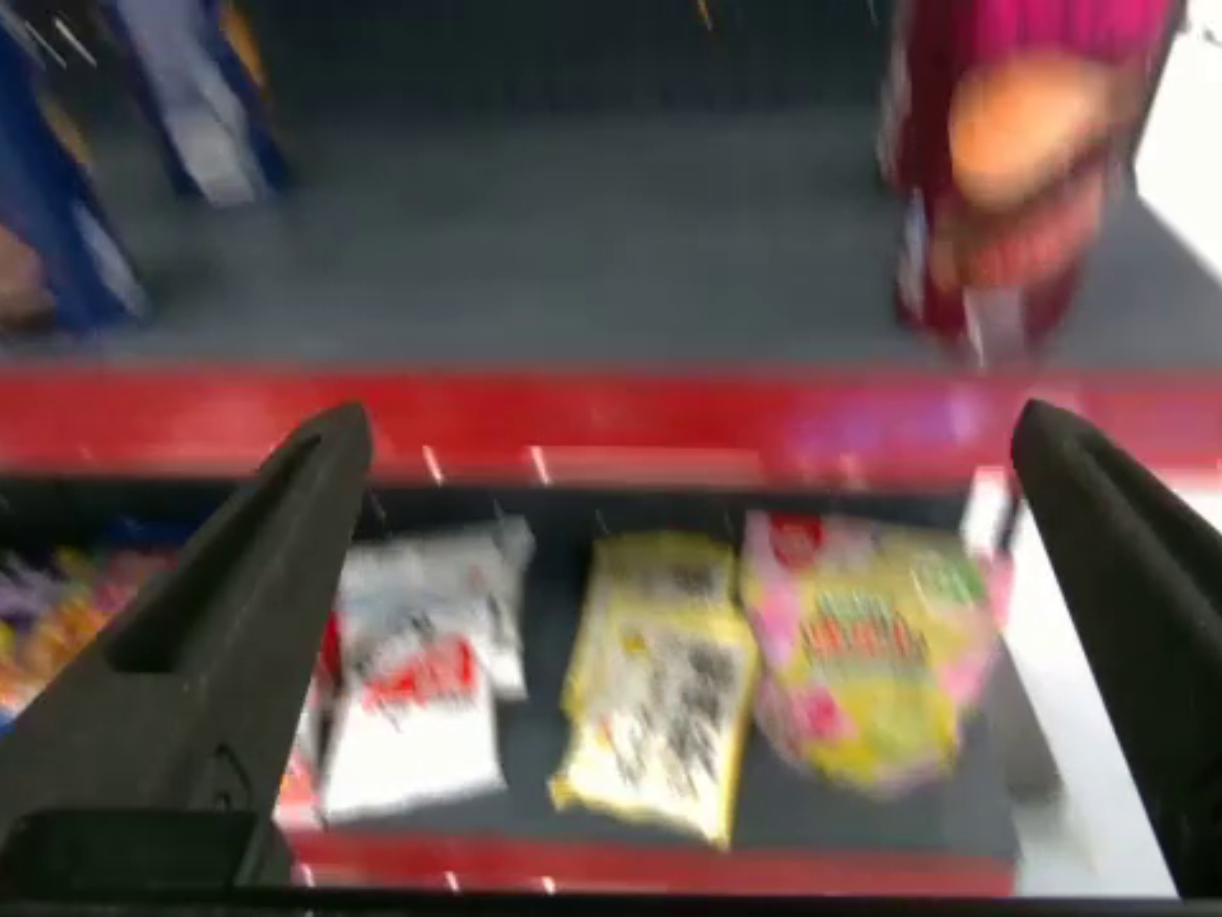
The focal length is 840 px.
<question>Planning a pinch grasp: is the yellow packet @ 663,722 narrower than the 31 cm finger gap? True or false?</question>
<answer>True.</answer>
